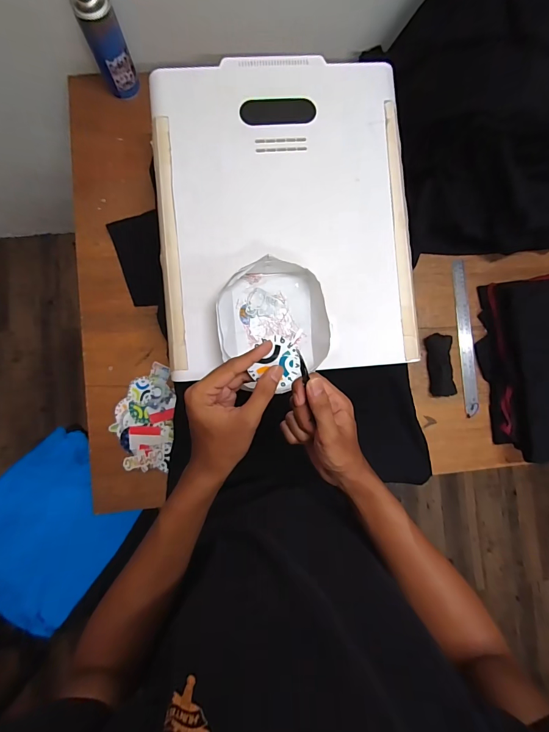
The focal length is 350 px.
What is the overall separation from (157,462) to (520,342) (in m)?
0.752

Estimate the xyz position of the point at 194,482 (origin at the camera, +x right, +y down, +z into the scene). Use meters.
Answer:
(-0.080, 0.116, 0.353)

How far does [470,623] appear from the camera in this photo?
0.364m

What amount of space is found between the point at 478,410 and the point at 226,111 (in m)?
0.729

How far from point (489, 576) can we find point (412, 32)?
1884mm

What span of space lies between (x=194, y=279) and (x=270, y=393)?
28.2 centimetres

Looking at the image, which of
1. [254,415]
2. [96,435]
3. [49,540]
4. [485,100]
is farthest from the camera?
[49,540]

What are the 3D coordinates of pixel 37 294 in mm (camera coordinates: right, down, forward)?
(-1017, -308, 1513)

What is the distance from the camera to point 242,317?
1.794 feet

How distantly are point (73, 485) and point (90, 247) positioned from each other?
0.588 metres

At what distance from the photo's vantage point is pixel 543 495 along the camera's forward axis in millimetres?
1514

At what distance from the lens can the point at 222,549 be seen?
1.293 feet

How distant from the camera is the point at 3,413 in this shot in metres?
1.460

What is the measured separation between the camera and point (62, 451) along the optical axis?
879 mm

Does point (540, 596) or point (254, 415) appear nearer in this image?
point (254, 415)

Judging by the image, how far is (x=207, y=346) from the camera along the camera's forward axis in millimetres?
561

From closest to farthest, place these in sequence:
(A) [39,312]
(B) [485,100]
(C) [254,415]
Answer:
(C) [254,415]
(B) [485,100]
(A) [39,312]

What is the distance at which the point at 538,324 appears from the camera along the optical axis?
69.6 centimetres

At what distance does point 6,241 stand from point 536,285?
184.9 centimetres

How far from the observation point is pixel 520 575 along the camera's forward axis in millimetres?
1517

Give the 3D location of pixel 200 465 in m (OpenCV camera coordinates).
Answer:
(-0.074, 0.100, 0.352)

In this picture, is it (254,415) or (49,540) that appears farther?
(49,540)

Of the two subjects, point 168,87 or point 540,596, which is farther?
point 540,596
